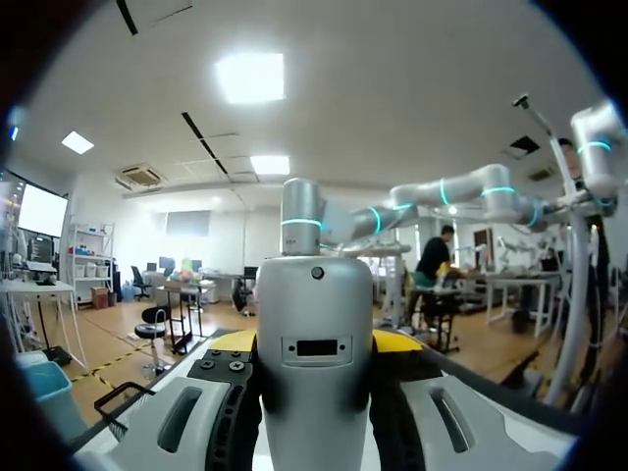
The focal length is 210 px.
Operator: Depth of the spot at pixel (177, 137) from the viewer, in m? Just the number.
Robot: 2.043
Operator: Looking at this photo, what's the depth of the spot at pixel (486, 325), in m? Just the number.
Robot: 2.253
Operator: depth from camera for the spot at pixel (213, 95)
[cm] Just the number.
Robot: 149.8
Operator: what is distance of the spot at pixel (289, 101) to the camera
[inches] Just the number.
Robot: 70.4
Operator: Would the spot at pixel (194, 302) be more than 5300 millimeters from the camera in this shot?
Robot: nope
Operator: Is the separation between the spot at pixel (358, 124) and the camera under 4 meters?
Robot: yep
